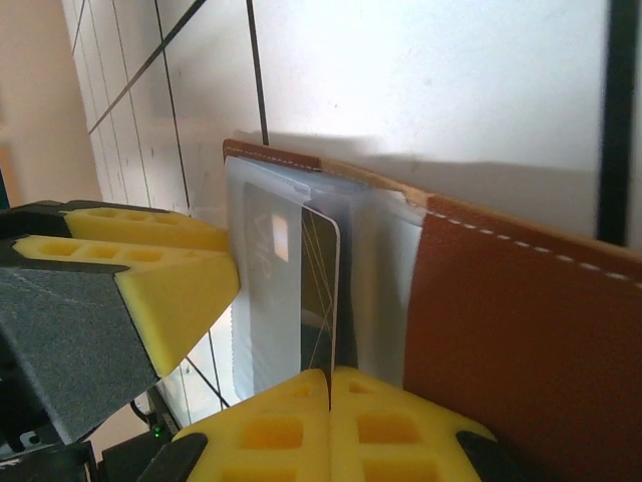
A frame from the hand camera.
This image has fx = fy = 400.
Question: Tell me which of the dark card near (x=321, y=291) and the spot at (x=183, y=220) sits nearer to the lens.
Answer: The dark card near (x=321, y=291).

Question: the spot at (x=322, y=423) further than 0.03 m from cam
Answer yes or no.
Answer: Yes.

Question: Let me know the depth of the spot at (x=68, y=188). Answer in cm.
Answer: 56.5 cm.

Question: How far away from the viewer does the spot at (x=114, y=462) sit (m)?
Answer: 0.364 m.

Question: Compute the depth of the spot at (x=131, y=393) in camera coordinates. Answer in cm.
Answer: 11.4 cm.

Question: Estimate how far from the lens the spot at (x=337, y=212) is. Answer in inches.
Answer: 3.3 in.

